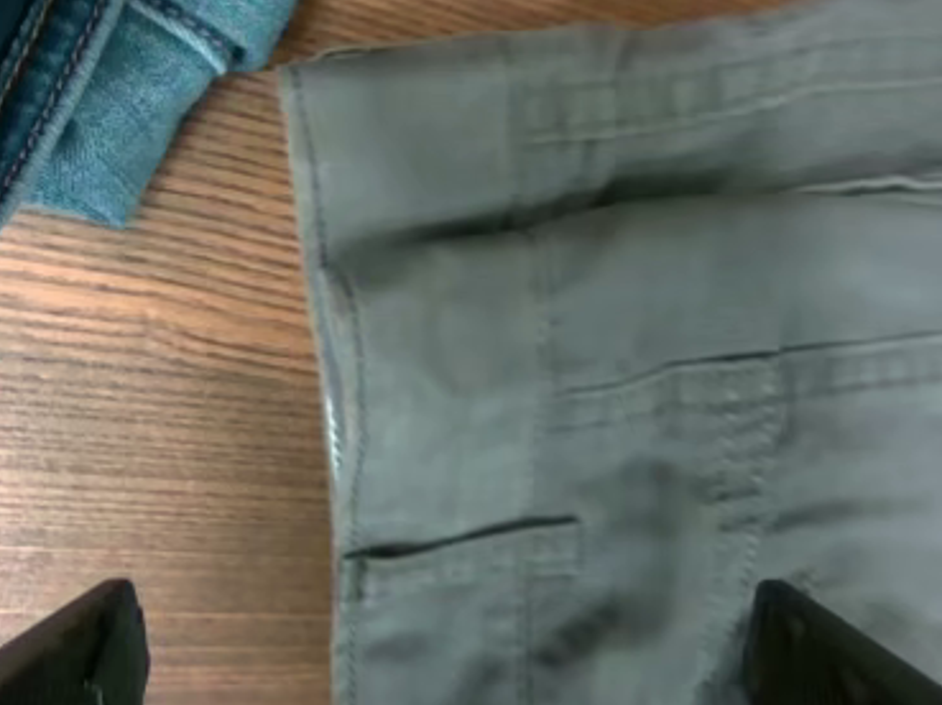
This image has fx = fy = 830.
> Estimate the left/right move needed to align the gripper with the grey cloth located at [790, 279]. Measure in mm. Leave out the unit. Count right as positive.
+74
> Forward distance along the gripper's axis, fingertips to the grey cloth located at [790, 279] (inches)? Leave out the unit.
3.8
